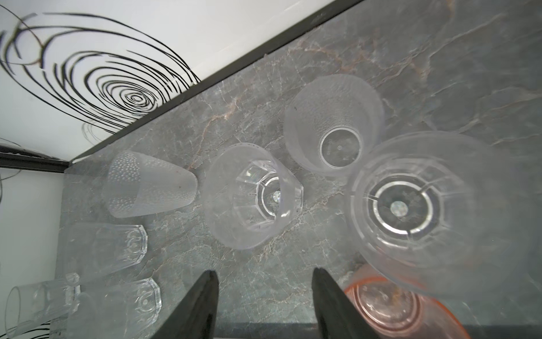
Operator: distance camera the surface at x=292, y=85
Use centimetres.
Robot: About 25.7 centimetres.
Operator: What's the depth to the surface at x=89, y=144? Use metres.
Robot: The depth is 0.519 metres.
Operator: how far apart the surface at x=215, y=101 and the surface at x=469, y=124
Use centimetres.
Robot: approx 30.7 centimetres
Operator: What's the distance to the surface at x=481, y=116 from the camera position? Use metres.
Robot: It's 0.173 metres away.
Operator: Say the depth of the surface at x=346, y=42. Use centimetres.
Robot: 23.2 centimetres or so.
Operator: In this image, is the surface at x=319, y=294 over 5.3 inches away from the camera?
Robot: nope
